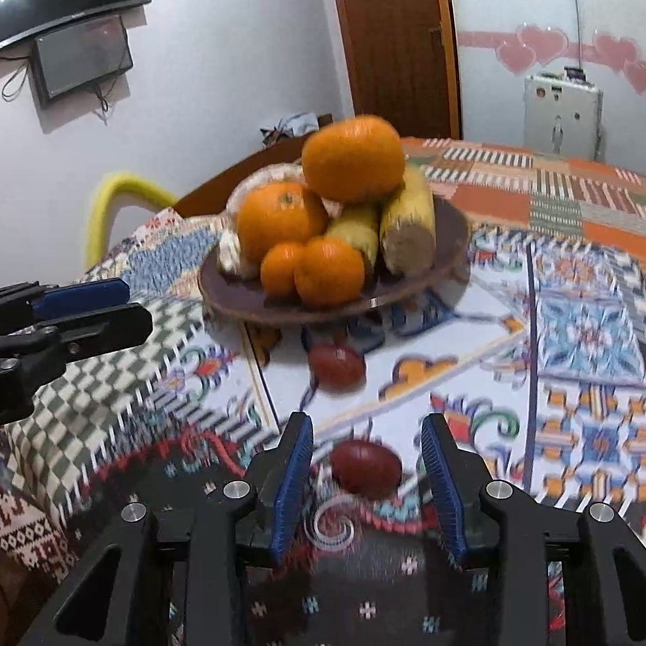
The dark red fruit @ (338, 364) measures 1 inch across.
